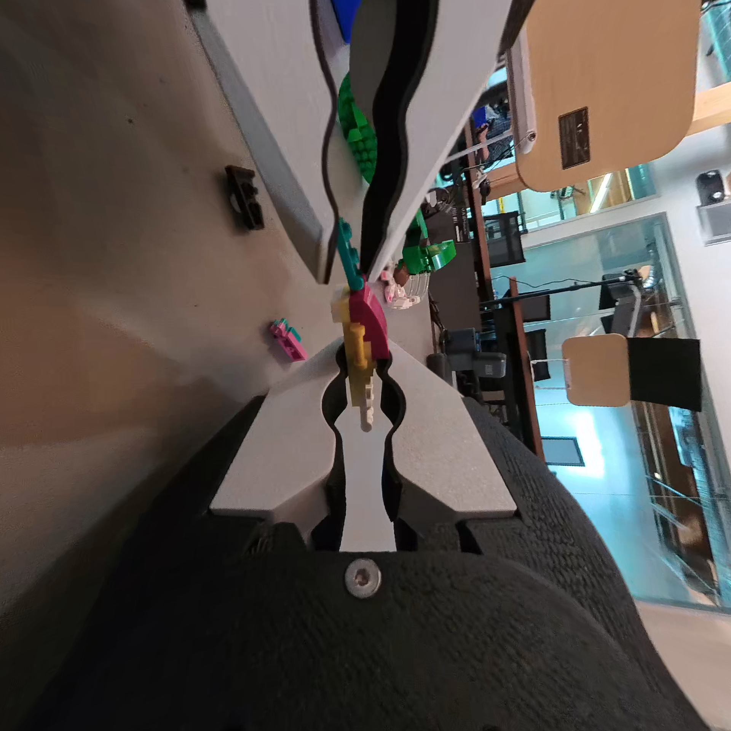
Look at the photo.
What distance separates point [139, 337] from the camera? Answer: 9.0 cm
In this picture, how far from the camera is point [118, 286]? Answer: 8.6 cm
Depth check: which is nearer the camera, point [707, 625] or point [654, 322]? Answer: Point [707, 625]
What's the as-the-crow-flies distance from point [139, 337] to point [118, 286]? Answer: 1.5 cm
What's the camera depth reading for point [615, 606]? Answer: 5.0 cm
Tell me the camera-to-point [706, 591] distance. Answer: 279.2 cm
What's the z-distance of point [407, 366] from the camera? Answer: 11.1 cm
